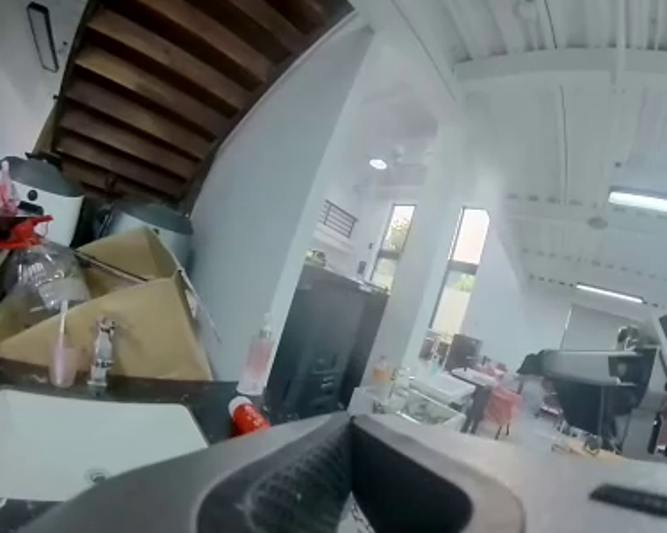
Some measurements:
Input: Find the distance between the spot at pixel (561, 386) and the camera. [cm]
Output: Maybe 19.5cm.
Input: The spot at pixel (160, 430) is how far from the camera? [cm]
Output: 46.8cm.
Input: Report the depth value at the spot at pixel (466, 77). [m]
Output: I'd say 1.461m.
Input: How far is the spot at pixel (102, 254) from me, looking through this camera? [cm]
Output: Estimated at 87.2cm.
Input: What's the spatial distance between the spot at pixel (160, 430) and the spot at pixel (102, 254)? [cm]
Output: Around 77.4cm, point to point.
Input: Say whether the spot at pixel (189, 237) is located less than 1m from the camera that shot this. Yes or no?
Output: no
